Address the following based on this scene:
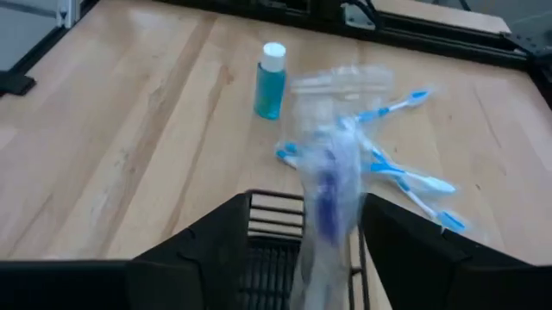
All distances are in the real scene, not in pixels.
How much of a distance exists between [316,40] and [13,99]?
392 mm

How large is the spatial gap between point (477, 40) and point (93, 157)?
60.4cm

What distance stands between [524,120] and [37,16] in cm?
70.5

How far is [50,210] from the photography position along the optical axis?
0.787ft

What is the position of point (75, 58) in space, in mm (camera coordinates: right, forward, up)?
(-256, 347, 123)

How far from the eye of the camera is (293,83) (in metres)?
0.374

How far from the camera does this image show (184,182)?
0.273 metres

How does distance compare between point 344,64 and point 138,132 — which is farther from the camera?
point 344,64

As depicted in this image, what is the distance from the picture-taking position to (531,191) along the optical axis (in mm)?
323

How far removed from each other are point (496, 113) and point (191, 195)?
42.9cm

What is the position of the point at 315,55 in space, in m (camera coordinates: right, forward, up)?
(0.055, 0.413, 0.150)

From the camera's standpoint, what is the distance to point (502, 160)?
0.345 m

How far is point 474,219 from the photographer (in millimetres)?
292

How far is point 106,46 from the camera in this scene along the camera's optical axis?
36.7 centimetres

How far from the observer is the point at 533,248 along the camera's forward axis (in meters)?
0.282

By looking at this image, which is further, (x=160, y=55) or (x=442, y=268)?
(x=160, y=55)

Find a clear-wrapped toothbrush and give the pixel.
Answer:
(327, 202)

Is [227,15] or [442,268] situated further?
[227,15]
